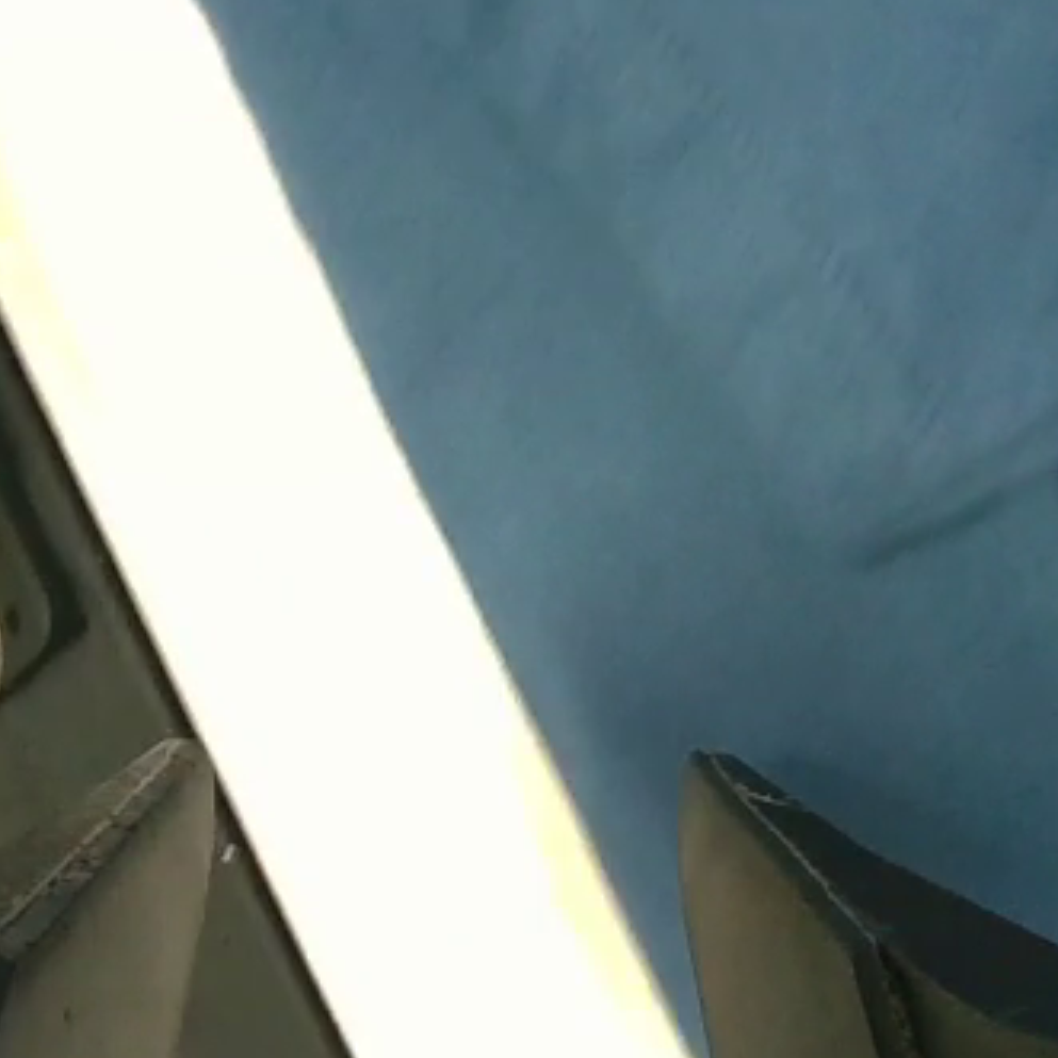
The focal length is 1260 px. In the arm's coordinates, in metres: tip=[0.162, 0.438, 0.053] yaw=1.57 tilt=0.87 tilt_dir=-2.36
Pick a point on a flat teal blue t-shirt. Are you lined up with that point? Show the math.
Flat teal blue t-shirt: at (986, 244)
Going straight down, the gripper lands at: (637, 686)
Error right in the picture ≈ 0.042 m
Error up in the picture ≈ 0.061 m
Picture right, in the arm's axes = (cos(yaw), sin(yaw)) = (cos(1.57), sin(1.57)) = (0.001, 1.000)
Picture up, in the arm's axes = (-sin(yaw), cos(yaw)) = (-1.000, 0.001)
Move = error right × picture right + error up × picture up = 0.042 × (0.001, 1.000) + 0.061 × (-1.000, 0.001) = (-0.061, 0.042) m
Goal = tip + move = (0.162, 0.438) + (-0.061, 0.042) = (0.101, 0.480) m
Length of the move = √((-0.061)² + 0.042²) = 0.074 m
Lined up (within 0.02 m)? 0.074 ≥ 0.02, so no
